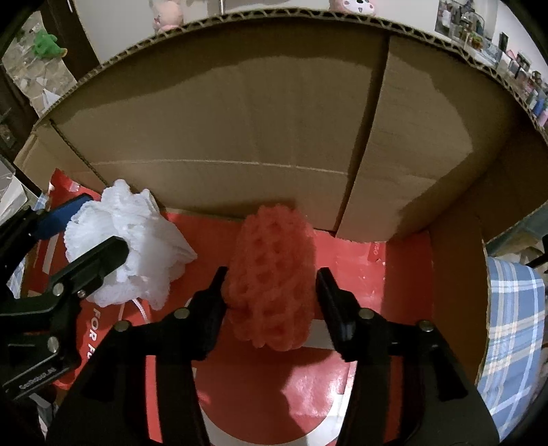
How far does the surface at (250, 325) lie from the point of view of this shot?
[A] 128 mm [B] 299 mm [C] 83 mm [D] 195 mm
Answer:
C
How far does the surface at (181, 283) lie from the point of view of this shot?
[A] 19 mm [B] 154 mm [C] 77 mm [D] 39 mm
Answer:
B
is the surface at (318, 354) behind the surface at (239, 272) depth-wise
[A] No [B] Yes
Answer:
B
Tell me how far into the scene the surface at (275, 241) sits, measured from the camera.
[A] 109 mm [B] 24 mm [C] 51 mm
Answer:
A
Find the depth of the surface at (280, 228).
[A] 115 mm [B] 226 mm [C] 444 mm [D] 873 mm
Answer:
A
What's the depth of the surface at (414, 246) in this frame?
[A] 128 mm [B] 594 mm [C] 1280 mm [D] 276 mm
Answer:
A
